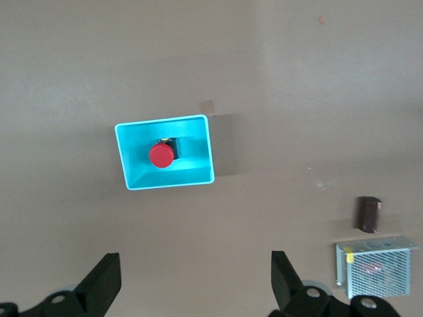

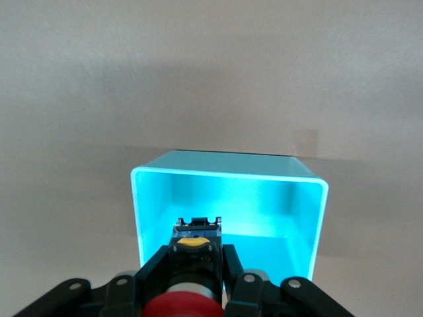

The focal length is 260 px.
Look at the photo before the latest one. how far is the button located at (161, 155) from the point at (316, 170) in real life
Around 27.6 cm.

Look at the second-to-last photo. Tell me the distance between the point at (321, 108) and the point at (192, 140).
Around 23.2 cm.

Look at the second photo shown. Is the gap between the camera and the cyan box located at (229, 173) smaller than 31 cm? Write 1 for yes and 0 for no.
1

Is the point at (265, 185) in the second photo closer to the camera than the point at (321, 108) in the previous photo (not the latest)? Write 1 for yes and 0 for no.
1

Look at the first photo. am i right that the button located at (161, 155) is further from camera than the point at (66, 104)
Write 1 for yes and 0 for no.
0

